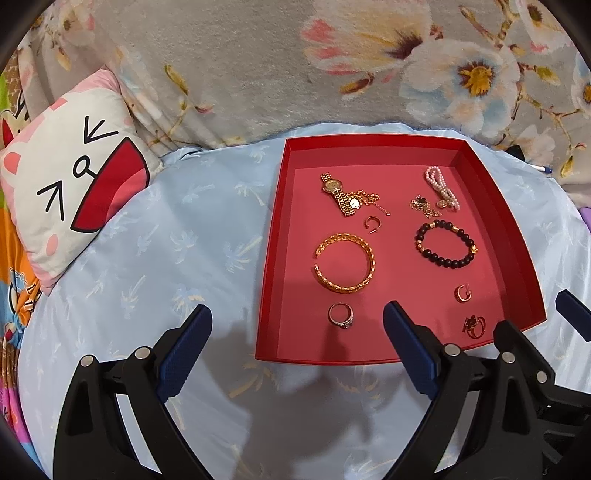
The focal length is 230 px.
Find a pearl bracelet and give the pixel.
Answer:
[441,183]

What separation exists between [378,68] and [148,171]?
1.376 ft

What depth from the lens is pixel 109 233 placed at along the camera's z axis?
294 millimetres

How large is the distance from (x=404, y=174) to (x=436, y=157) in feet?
0.19

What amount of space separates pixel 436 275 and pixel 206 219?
265 millimetres

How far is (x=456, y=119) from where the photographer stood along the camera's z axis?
26.7 centimetres

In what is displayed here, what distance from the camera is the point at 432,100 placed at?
257 mm

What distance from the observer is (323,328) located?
0.579 ft

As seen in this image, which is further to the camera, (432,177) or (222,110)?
(222,110)

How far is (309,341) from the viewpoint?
6.75 inches

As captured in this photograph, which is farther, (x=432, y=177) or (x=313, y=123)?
(x=313, y=123)

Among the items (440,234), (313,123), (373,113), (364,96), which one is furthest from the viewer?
(313,123)

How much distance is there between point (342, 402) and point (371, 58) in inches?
15.30

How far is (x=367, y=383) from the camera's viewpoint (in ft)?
0.47

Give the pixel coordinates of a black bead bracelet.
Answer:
(445,244)

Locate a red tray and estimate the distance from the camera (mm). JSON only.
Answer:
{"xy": [273, 236], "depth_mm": 185}

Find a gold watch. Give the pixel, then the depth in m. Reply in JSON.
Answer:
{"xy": [338, 194], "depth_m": 0.247}

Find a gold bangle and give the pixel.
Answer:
(345, 263)

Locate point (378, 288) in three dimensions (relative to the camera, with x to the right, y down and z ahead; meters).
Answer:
(0.073, 0.043, 0.188)

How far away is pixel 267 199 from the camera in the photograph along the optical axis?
27.0 centimetres

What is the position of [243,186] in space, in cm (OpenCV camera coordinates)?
(-6.8, -6.9, 28.7)

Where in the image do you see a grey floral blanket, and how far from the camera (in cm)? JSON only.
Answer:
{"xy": [259, 67], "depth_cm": 26.1}

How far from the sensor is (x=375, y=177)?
0.26m
